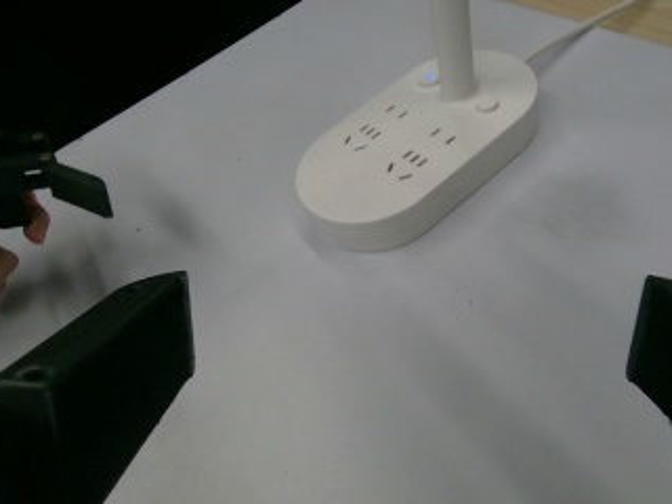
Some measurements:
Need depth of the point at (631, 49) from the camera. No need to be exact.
about 13 in
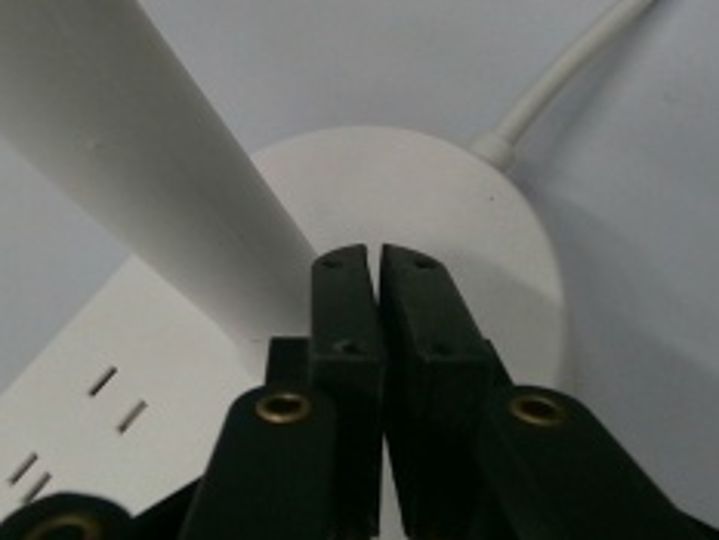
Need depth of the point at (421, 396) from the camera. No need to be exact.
about 3 in
